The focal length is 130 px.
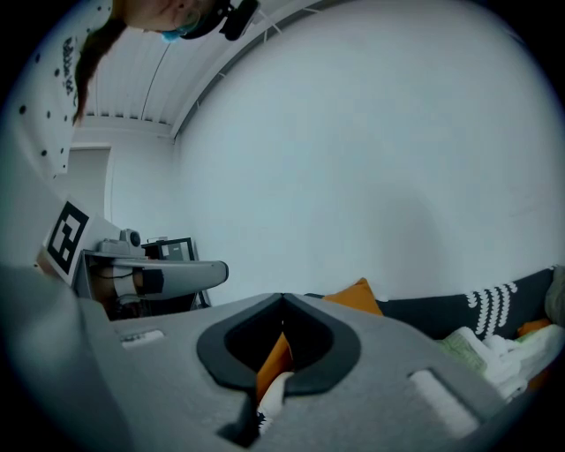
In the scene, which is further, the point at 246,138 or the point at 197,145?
the point at 197,145

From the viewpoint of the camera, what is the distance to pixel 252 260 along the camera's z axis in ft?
2.685

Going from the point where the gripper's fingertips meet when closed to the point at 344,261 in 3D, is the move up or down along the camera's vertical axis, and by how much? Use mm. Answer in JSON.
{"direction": "down", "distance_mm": 95}

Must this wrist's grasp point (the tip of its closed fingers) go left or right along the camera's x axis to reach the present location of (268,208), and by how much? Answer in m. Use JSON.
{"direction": "left", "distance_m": 0.083}

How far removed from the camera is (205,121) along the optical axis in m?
1.054

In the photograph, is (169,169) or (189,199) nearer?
(189,199)

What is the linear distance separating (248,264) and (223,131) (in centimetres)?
103.7

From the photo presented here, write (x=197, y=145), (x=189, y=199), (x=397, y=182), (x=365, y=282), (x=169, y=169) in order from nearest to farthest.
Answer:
(x=397, y=182)
(x=365, y=282)
(x=197, y=145)
(x=189, y=199)
(x=169, y=169)

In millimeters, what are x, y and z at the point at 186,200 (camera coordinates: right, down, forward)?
(-1187, -302, 1371)

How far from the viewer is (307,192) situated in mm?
578

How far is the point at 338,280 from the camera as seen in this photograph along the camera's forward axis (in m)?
0.533

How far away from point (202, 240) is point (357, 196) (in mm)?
1351

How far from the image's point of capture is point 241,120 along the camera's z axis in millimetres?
764

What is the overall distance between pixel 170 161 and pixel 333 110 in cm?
224.6

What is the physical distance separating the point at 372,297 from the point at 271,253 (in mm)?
525

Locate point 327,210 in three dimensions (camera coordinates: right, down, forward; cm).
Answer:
(17.3, -6.4, 53.8)

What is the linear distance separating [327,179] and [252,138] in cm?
55.4

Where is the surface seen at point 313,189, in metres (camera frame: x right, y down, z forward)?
(0.123, -0.159, 0.560)

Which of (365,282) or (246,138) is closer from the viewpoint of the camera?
(365,282)

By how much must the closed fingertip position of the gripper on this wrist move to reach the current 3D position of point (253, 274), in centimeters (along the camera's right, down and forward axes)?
(-19.9, 26.0, 71.7)

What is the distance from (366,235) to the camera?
0.461m

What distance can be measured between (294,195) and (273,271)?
433 millimetres

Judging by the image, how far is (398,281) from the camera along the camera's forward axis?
39.7 centimetres

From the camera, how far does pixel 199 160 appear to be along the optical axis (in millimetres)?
1115

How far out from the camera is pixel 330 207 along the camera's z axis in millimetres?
529

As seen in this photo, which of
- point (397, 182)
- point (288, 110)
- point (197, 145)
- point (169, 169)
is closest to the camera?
point (397, 182)

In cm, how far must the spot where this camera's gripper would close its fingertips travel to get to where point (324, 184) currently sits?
51.2
